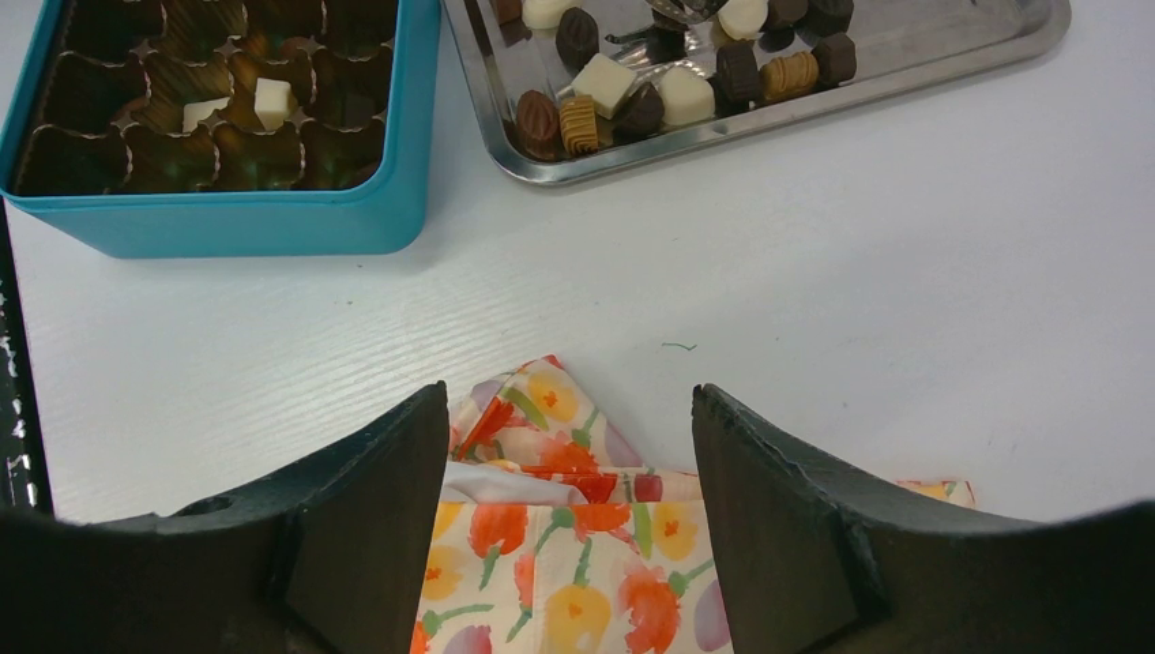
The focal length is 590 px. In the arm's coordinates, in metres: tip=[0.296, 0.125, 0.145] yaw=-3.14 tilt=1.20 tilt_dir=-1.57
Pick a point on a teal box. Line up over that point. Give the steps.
Teal box: at (367, 218)
Going straight down, the gripper lands at: (570, 449)
Error right in the image ≈ -0.096 m
Error up in the image ≈ 0.104 m
Image right, in the arm's axes = (cos(yaw), sin(yaw)) = (cos(-3.14), sin(-3.14)) = (-1.000, -0.002)
Image up, in the arm's axes = (-sin(yaw), cos(yaw)) = (0.002, -1.000)
Move = error right · image right + error up · image up = -0.096 · (-1.000, -0.002) + 0.104 · (0.002, -1.000) = (0.096, -0.104) m
Target = tip + move = (0.296, 0.125) + (0.096, -0.104) = (0.392, 0.021) m
Distance to move = √(0.096² + (-0.104)²) = 0.142 m
Lined up before the move (within 0.02 m)? 0.142 ≥ 0.02, so no
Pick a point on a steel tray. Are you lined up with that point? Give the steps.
Steel tray: at (928, 41)
Going straight down, the gripper lands at: (570, 449)
Error right in the image ≈ 0.211 m
Error up in the image ≈ 0.238 m
Image right, in the arm's axes = (cos(yaw), sin(yaw)) = (cos(-3.14), sin(-3.14)) = (-1.000, -0.002)
Image up, in the arm's axes = (-sin(yaw), cos(yaw)) = (0.002, -1.000)
Move = error right · image right + error up · image up = 0.211 · (-1.000, -0.002) + 0.238 · (0.002, -1.000) = (-0.211, -0.238) m
Target = tip + move = (0.296, 0.125) + (-0.211, -0.238) = (0.085, -0.113) m
Distance to move = √((-0.211)² + (-0.238)²) = 0.318 m
Lined up (within 0.02 m)? 0.318 ≥ 0.02, so no
